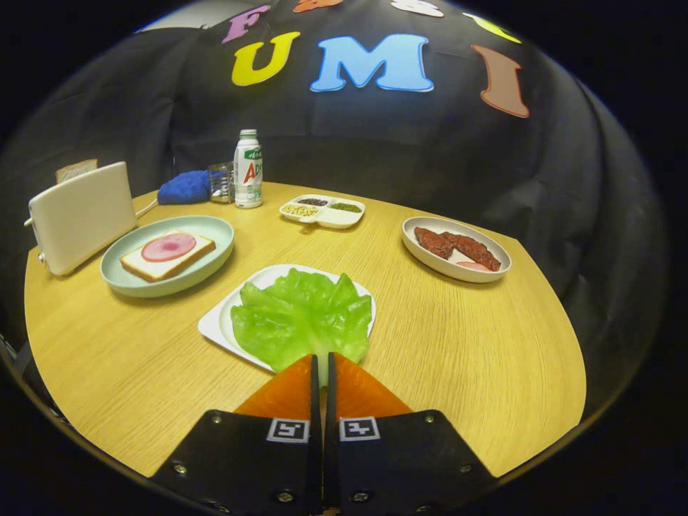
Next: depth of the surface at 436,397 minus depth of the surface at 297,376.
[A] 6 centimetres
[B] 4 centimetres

B

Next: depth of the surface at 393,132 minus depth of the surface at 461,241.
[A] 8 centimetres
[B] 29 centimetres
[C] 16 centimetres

C

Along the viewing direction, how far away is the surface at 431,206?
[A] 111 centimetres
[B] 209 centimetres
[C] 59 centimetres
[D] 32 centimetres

C

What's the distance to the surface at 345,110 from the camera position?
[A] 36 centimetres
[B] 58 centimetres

B

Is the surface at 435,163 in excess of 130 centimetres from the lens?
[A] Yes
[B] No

B

